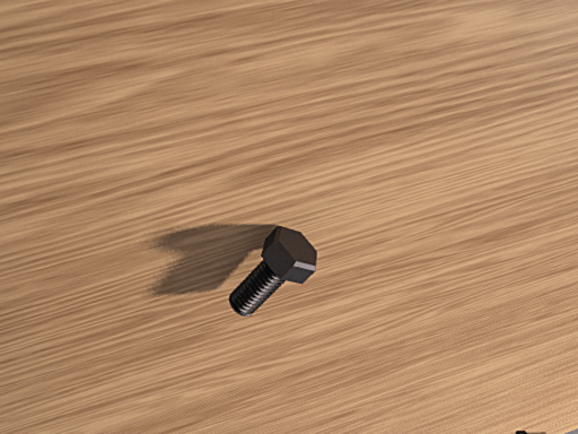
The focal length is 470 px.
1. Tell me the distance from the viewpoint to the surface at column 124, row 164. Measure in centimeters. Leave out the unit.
11.0
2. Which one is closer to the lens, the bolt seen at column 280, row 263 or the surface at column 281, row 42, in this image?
surface at column 281, row 42
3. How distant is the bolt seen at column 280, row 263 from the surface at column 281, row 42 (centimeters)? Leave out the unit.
6.2
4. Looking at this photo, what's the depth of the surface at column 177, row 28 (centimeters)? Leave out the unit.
9.0
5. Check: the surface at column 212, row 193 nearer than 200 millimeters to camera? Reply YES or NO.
YES
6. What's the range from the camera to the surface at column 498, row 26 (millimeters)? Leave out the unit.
114
